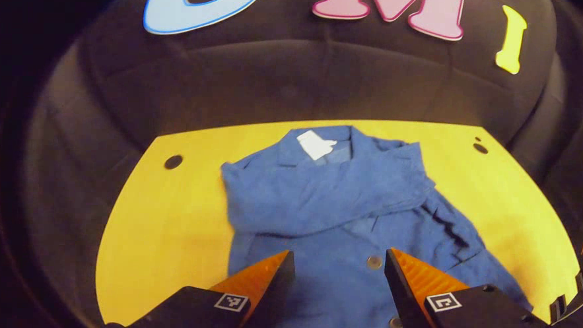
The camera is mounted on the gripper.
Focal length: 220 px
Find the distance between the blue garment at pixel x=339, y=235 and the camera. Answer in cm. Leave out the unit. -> 27
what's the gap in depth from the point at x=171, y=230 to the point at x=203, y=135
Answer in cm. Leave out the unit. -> 21
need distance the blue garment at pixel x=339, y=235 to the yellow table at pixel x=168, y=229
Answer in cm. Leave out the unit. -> 32
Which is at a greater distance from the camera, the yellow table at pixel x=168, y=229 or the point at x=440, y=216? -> yellow table at pixel x=168, y=229
